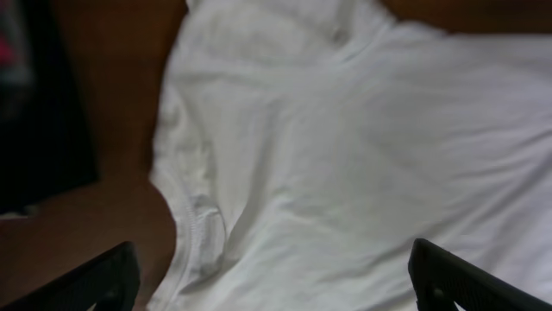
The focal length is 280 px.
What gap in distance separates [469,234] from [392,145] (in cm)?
16.0

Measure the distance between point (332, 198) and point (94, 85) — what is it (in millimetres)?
275

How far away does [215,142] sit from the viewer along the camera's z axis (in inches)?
11.66

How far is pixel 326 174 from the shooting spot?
31.7 centimetres

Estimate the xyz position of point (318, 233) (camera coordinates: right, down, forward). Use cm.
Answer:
(4.8, 8.9, 32.4)

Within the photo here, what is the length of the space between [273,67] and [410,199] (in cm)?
22.4

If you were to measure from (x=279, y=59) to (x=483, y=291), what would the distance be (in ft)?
0.889

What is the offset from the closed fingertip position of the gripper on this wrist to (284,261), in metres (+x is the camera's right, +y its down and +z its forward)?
(0.009, 0.087, 0.227)

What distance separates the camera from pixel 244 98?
29.5 centimetres

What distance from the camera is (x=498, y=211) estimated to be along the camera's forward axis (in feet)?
1.162

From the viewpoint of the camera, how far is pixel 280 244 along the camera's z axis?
319mm

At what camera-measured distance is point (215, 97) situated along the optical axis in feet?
0.954

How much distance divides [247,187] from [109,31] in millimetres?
207

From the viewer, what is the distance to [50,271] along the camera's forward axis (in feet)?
0.945

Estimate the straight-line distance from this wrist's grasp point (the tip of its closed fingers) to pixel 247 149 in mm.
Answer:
213

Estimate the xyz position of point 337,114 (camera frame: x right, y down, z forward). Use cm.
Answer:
(6.7, -4.6, 31.1)

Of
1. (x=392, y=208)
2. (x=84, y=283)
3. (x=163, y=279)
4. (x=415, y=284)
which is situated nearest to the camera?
(x=84, y=283)

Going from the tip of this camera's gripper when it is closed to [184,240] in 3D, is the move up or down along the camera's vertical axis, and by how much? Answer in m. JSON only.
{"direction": "down", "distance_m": 0.058}

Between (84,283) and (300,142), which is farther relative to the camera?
(300,142)

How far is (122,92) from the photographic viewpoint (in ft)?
0.913

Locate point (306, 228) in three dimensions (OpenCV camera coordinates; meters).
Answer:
(0.034, 0.083, 0.322)

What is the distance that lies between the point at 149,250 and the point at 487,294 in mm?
309

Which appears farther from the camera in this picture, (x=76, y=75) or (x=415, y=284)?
(x=76, y=75)

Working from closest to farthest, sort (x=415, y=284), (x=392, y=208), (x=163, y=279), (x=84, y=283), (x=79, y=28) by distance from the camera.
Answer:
(x=84, y=283) → (x=415, y=284) → (x=79, y=28) → (x=163, y=279) → (x=392, y=208)

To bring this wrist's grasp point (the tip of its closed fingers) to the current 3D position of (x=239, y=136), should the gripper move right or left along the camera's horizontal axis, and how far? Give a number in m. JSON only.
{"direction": "left", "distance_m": 0.039}

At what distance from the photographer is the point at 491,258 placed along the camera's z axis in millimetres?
361
